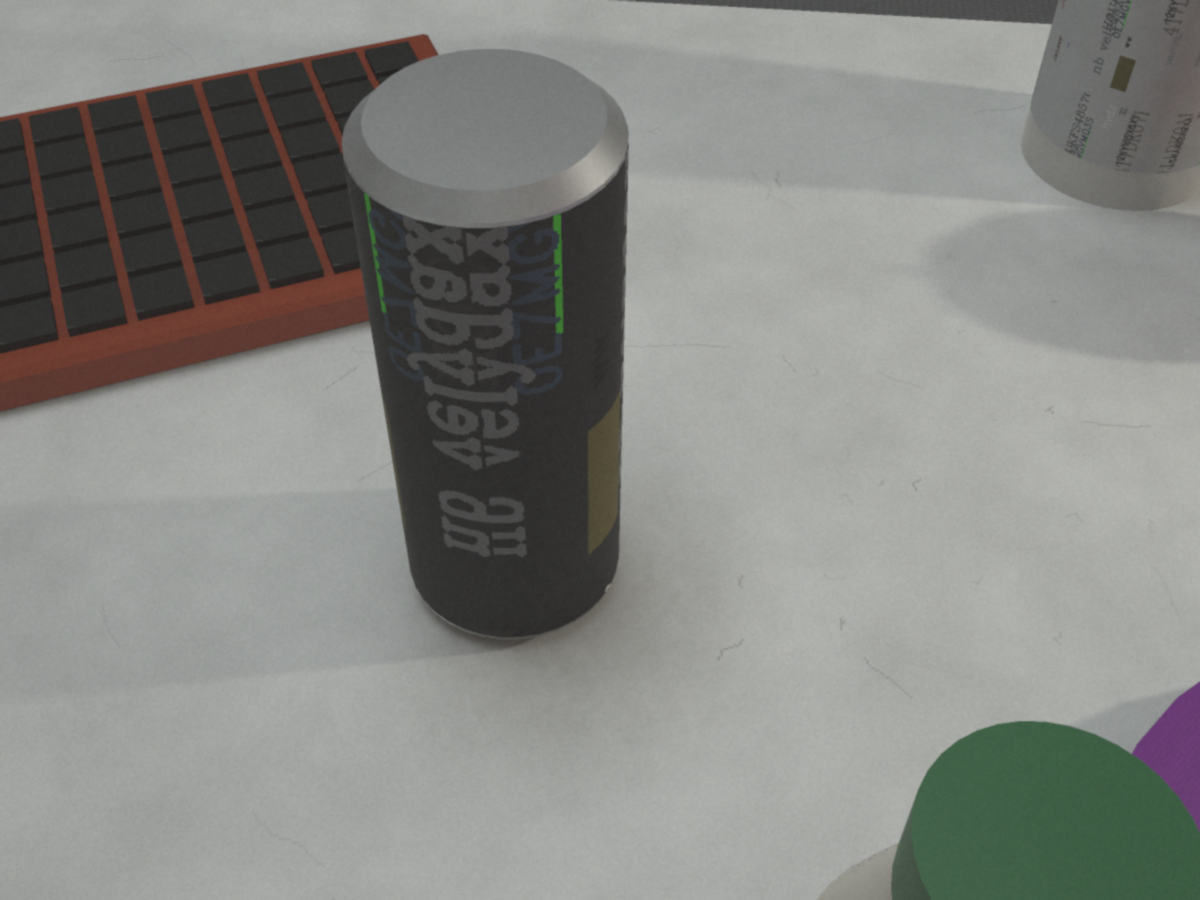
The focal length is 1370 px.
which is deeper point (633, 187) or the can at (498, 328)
Point (633, 187).
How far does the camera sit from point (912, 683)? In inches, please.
12.8 in.
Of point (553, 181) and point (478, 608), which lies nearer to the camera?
Point (553, 181).
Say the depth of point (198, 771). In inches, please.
12.2 in.
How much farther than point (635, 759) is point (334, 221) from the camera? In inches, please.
4.1 in.
